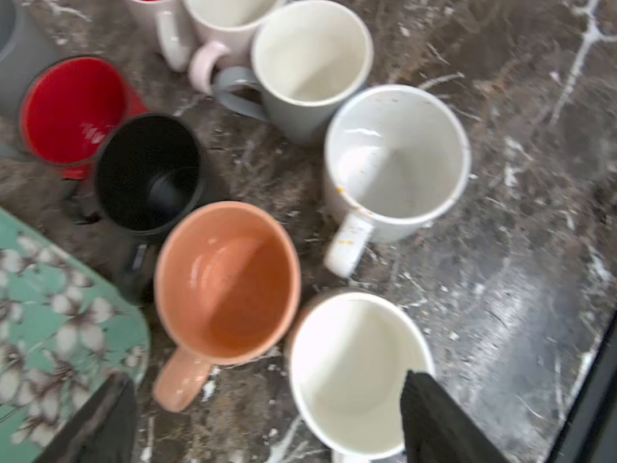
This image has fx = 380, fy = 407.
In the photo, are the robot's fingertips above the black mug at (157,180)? No.
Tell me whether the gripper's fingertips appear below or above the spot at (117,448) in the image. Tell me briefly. The gripper's fingertips appear above the spot at (117,448) in the image.
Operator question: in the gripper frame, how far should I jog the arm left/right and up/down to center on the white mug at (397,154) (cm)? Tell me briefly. It's 11.6 centimeters right and 4.6 centimeters down.
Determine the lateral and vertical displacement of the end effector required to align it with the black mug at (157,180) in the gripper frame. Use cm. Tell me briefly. The gripper should go 9.7 centimeters left and 6.9 centimeters down.
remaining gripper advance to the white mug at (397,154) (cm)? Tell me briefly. Approximately 24.5 centimeters.
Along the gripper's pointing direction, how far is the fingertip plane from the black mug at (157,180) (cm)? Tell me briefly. It's 24.7 centimeters.
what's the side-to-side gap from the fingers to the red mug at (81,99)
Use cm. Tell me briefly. Should be 15.9 centimeters left.
